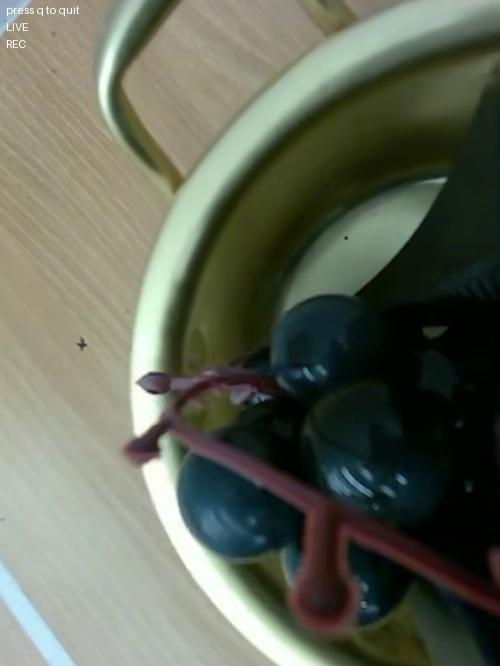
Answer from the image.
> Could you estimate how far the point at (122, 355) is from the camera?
It's about 19.4 centimetres away.
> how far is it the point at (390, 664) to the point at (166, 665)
13.3 centimetres
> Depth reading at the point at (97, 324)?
Estimated at 19.5 centimetres.
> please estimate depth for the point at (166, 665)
Around 20.2 centimetres.
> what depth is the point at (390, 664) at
The point at (390, 664) sits about 11.1 centimetres away.
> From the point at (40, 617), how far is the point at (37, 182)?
They're about 19.4 centimetres apart.
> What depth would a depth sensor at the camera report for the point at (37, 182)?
19.4 centimetres or so.
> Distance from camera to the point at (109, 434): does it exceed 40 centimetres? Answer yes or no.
no
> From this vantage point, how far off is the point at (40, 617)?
21.4 centimetres, roughly.
